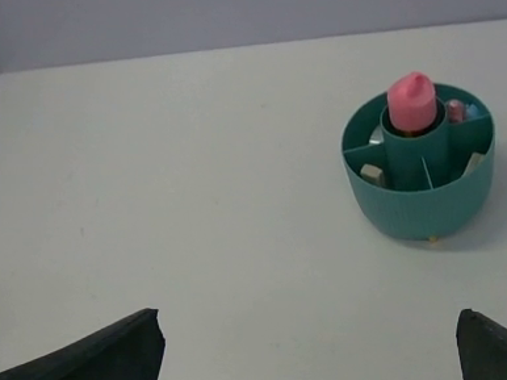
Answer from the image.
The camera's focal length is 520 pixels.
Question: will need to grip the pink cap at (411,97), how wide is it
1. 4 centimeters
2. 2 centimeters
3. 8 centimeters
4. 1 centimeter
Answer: 1

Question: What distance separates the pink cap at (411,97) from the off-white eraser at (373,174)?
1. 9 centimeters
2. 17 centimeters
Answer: 1

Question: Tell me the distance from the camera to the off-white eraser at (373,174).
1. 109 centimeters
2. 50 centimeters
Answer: 2

